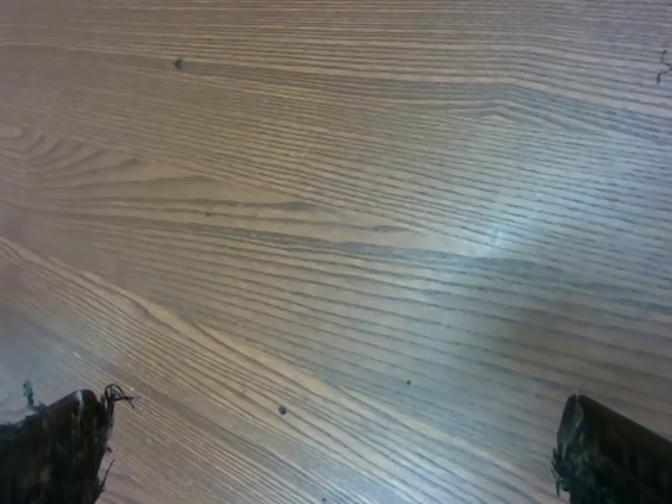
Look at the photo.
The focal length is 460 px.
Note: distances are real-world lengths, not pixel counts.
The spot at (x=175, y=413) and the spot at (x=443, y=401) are 23.4 centimetres apart.
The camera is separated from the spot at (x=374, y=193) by 31.3 centimetres.
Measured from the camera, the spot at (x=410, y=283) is 30.1 centimetres away.
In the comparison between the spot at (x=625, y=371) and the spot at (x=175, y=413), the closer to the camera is the spot at (x=625, y=371).
